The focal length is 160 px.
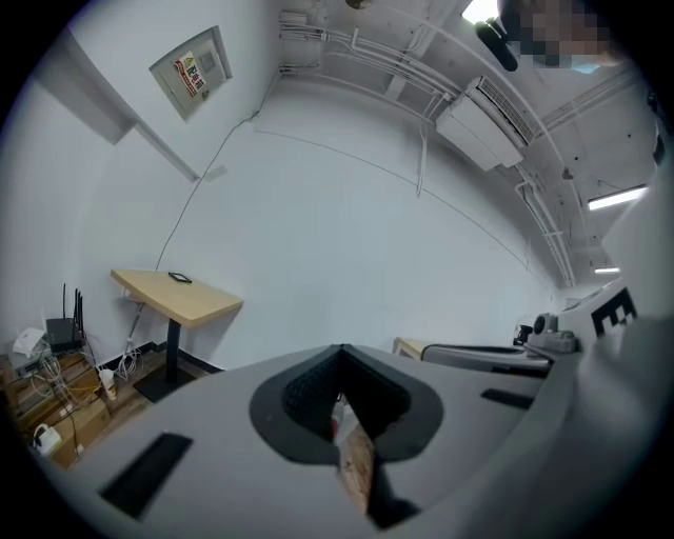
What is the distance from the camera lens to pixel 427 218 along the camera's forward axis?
1.253 meters

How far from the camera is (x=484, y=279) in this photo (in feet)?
4.541

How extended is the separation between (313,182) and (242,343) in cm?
128.4

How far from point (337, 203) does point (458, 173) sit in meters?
1.508

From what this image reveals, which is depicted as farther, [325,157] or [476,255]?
[476,255]

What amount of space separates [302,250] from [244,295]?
1.671ft

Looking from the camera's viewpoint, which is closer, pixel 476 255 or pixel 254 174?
pixel 254 174

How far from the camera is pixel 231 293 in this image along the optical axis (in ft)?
3.186

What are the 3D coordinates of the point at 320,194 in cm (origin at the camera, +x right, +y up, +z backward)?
(-12.6, 54.9, -109.8)

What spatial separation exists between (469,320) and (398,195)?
1.437 metres

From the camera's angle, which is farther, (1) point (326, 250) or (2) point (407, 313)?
(2) point (407, 313)

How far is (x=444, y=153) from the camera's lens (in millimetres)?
1349

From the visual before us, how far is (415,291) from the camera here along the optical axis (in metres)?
1.209

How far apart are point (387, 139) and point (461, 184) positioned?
0.962 m

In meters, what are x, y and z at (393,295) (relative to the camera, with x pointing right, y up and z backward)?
(0.426, -0.204, -1.173)

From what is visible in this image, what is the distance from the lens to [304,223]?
1072 mm

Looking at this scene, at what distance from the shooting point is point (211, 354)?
92.3 centimetres

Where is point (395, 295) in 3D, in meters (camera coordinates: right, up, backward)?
(0.445, -0.205, -1.175)

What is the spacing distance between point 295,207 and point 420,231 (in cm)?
102.2

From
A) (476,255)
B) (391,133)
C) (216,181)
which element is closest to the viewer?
(216,181)

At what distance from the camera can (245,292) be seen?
99.1 cm

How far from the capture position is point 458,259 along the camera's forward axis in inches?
51.50

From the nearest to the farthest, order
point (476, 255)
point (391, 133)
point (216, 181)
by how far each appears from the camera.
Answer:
1. point (216, 181)
2. point (391, 133)
3. point (476, 255)
